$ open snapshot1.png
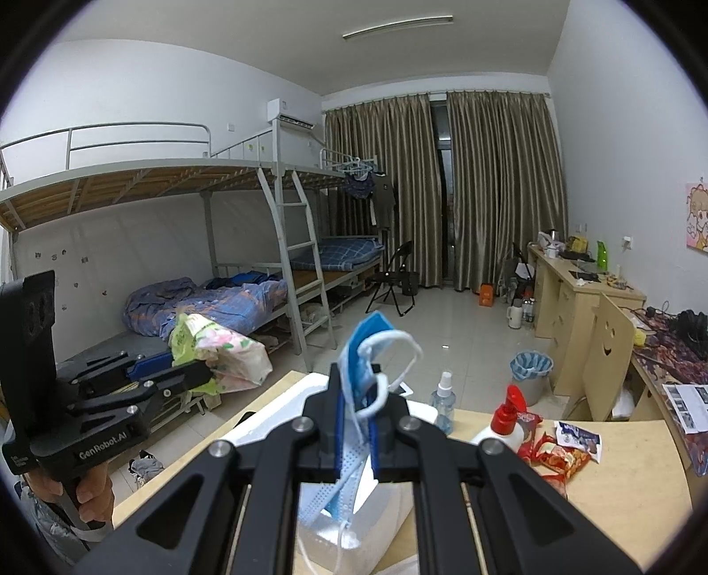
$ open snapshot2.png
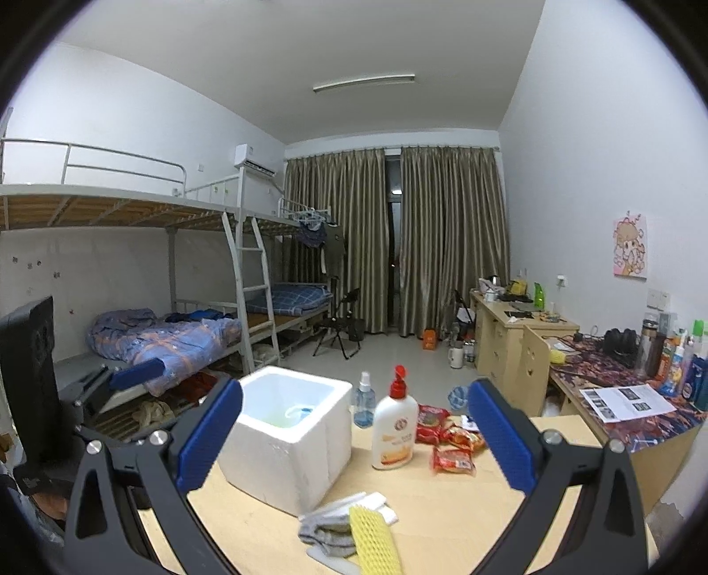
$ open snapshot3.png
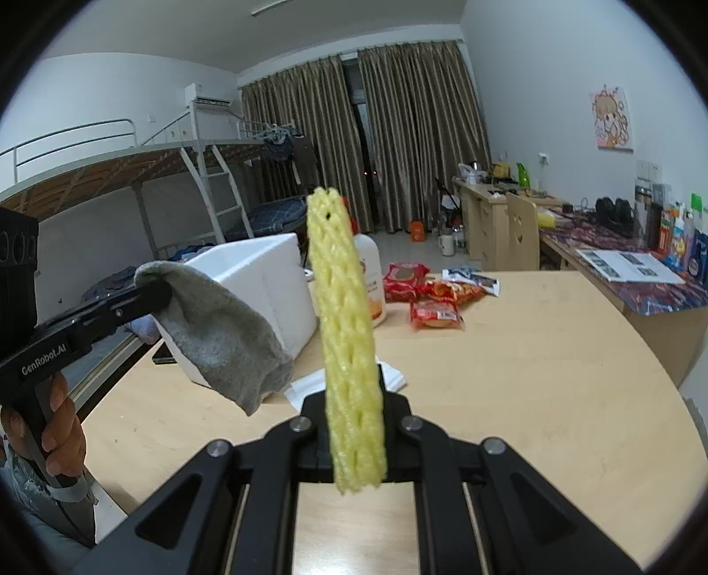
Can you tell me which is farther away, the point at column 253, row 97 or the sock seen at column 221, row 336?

point at column 253, row 97

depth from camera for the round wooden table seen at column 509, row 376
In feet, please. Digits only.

0.9

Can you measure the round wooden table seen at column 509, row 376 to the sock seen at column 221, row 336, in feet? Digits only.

1.0

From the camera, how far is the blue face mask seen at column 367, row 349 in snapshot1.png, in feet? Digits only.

0.3

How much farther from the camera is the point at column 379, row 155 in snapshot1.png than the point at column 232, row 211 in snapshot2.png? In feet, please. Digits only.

5.0

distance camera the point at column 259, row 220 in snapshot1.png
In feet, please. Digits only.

9.4

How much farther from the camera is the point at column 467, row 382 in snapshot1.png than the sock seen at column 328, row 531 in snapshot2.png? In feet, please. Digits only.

4.6

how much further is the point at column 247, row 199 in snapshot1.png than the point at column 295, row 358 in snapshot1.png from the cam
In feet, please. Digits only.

1.8

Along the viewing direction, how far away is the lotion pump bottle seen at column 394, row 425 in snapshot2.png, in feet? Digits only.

1.3

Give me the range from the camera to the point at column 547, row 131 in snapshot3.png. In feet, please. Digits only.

4.0

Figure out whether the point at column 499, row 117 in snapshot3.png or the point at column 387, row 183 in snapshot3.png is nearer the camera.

point at column 499, row 117 in snapshot3.png

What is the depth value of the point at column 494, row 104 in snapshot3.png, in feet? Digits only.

6.8

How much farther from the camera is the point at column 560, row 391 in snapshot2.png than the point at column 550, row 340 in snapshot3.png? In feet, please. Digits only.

1.5

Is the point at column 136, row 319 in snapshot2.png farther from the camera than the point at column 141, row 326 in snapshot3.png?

Yes

